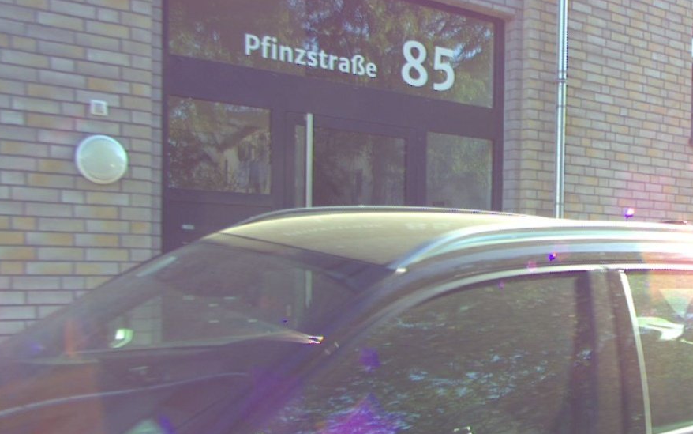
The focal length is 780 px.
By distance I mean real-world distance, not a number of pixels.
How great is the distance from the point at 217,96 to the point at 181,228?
0.89 m

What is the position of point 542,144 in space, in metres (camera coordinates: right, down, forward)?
(1.66, -0.60, 6.54)

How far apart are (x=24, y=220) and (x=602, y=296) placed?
3.83 metres

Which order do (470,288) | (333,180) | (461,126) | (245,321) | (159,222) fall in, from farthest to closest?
(333,180), (461,126), (159,222), (470,288), (245,321)

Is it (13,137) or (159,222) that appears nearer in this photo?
(13,137)

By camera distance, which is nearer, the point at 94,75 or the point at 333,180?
the point at 94,75

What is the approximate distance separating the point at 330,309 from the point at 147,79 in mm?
3838

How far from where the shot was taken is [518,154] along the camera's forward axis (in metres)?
6.55

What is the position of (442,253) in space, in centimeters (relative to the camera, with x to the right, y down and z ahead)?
(20, 7, 160)

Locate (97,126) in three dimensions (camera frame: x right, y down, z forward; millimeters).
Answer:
(-1428, -496, 4940)

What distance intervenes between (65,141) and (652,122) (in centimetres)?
509

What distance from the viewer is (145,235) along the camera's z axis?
5.04m

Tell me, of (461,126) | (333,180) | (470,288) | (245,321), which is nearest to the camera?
(245,321)

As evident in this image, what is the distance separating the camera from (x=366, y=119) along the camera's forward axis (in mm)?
6015

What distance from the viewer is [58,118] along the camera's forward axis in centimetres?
484

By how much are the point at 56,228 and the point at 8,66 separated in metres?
0.88

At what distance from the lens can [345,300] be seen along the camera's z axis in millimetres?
1562

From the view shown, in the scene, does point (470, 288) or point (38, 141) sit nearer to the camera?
point (470, 288)

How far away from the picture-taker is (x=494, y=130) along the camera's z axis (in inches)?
257

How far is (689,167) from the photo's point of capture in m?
7.45

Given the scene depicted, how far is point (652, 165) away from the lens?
7.16 m

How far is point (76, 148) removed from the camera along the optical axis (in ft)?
15.9

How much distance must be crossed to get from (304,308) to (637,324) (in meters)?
1.47
